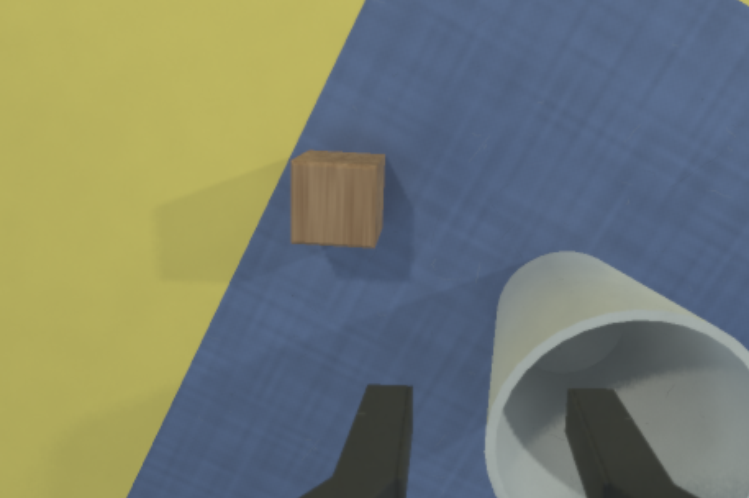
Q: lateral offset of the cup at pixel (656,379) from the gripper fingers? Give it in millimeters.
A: 69 mm right
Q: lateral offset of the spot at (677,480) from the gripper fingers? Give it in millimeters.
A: 65 mm right
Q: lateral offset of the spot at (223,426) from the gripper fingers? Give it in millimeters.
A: 113 mm left
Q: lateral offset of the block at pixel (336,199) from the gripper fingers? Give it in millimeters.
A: 50 mm left
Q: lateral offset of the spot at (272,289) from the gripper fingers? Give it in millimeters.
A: 86 mm left
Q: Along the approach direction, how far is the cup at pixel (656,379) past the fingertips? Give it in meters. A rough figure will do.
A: 0.07 m
